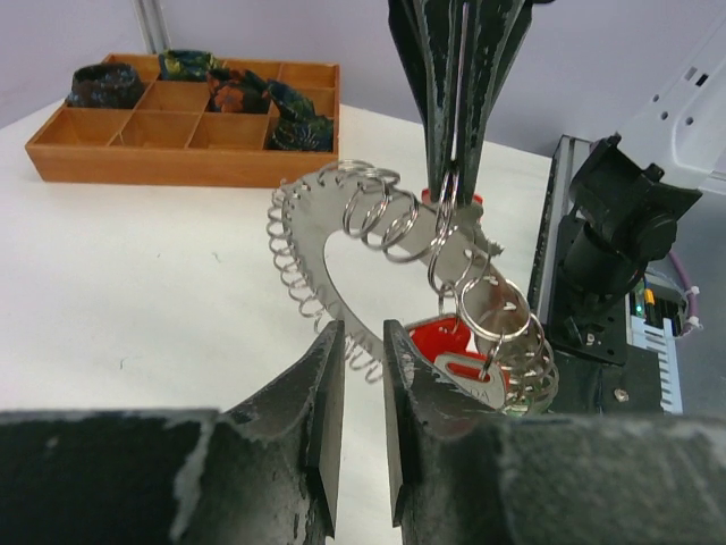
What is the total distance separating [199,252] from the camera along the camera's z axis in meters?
0.457

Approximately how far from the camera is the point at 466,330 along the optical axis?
5.67 inches

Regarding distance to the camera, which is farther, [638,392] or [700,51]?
[638,392]

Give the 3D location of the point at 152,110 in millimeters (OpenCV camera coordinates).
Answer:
(-272, -201, 548)

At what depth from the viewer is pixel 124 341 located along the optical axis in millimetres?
378

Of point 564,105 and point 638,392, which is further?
point 564,105

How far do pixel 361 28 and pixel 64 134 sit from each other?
435mm

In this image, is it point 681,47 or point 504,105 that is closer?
point 681,47

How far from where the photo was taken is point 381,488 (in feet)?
1.022

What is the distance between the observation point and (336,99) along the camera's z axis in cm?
60.5

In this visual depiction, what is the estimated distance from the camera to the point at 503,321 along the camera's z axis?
143mm

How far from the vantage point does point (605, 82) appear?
2.006ft

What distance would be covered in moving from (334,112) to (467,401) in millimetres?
550

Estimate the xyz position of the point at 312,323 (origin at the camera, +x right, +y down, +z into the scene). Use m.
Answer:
(-0.053, 0.047, 0.406)

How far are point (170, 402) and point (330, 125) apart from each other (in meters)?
0.352

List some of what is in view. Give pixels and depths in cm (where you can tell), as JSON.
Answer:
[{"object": "red tag", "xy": [437, 335], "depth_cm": 14.5}, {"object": "keyring", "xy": [348, 216]}, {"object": "keys", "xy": [459, 375]}]

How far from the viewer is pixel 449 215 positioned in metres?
0.138
